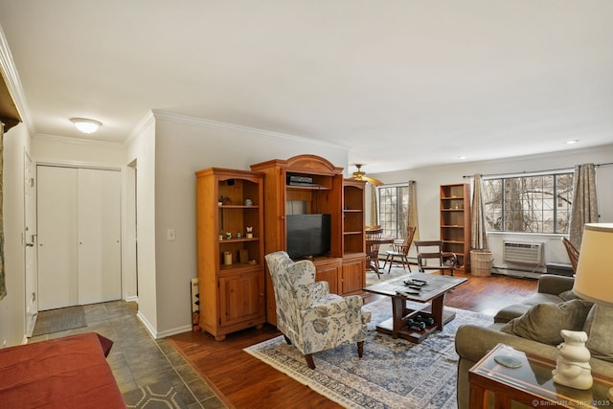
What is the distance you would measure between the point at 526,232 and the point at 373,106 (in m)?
5.38

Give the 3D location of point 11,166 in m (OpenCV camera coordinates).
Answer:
(-2.58, -0.33, 2.74)

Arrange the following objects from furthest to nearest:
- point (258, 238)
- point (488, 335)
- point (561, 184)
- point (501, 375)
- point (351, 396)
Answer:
1. point (561, 184)
2. point (258, 238)
3. point (351, 396)
4. point (488, 335)
5. point (501, 375)

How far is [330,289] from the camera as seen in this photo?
4.25 meters

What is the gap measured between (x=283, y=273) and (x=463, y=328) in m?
1.47

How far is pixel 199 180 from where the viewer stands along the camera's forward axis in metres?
3.70

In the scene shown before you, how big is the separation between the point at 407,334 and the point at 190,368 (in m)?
2.18

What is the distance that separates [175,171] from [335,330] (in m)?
2.47

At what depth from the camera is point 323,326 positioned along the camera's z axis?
278cm

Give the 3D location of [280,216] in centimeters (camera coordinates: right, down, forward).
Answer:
(-31, 15, 369)

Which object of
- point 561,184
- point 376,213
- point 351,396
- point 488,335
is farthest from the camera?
point 376,213

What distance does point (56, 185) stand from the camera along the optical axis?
4.58m

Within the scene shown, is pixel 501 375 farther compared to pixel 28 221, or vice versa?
pixel 28 221

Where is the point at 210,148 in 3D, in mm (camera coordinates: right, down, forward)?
(-1197, -691, 3902)

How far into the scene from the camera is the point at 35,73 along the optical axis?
97.6 inches

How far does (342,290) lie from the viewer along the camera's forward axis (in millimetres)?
4445

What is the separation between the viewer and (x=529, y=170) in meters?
6.47

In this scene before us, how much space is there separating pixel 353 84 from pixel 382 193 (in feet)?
22.6

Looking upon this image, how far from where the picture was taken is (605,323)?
1.62 meters

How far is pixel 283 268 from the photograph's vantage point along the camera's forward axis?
9.28ft

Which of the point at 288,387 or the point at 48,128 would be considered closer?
the point at 288,387

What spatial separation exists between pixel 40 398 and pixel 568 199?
316 inches

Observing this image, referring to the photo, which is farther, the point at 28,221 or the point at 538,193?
the point at 538,193
